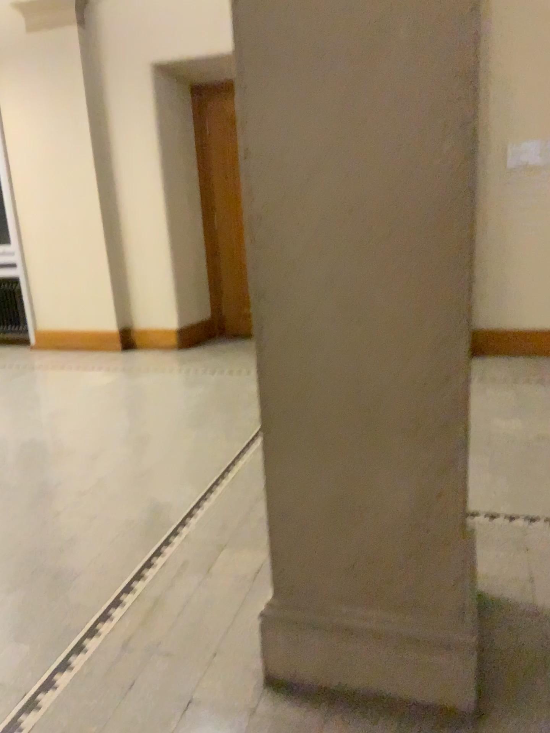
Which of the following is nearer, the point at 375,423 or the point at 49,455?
the point at 375,423

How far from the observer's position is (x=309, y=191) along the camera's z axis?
1.45 m

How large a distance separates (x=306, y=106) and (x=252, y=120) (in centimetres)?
13

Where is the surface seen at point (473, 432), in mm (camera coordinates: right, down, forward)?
(1206, 448, 3701)

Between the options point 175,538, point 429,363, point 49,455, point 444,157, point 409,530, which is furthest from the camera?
point 49,455

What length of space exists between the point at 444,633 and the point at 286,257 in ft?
3.52

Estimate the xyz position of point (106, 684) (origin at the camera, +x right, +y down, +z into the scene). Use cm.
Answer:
(-52, 101, 189)

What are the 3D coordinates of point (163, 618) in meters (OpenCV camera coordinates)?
(-0.40, 0.93, 2.19)

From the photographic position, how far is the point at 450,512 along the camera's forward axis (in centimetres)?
155

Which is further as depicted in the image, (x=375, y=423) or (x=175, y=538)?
(x=175, y=538)

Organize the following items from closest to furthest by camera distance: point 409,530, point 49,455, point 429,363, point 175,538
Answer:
point 429,363 → point 409,530 → point 175,538 → point 49,455

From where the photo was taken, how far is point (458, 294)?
1.42 m

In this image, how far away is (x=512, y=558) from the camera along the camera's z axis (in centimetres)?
242

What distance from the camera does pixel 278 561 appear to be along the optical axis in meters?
1.74

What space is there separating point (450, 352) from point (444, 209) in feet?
1.08

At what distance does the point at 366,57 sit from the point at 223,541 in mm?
2020

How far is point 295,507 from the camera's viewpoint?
168 cm

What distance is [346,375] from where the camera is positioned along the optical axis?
60.6 inches

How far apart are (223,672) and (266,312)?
1158mm

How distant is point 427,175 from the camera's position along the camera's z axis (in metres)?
1.37

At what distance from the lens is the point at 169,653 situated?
2014 millimetres

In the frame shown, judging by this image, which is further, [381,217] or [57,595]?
[57,595]

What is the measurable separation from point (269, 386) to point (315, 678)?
2.85 feet
